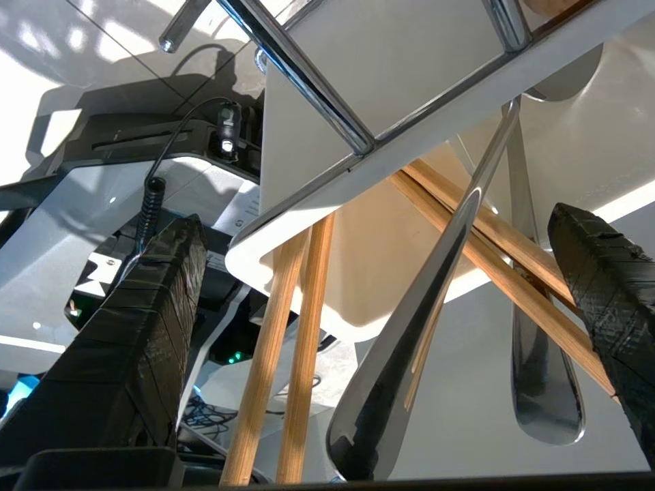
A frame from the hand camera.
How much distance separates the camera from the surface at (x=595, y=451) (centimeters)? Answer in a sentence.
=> The z-distance from the camera to the surface at (x=595, y=451) is 18.3 cm.
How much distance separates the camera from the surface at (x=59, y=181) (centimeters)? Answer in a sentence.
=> The z-distance from the camera to the surface at (x=59, y=181) is 54.2 cm.
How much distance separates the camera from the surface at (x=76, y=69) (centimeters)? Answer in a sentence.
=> The z-distance from the camera to the surface at (x=76, y=69) is 67.5 cm.
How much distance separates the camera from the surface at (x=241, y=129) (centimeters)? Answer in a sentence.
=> The z-distance from the camera to the surface at (x=241, y=129) is 59.3 cm.
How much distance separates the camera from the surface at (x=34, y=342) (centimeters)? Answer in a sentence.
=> The z-distance from the camera to the surface at (x=34, y=342) is 71.7 cm.
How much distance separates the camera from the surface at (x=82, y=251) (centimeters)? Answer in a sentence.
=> The z-distance from the camera to the surface at (x=82, y=251) is 59.5 cm.
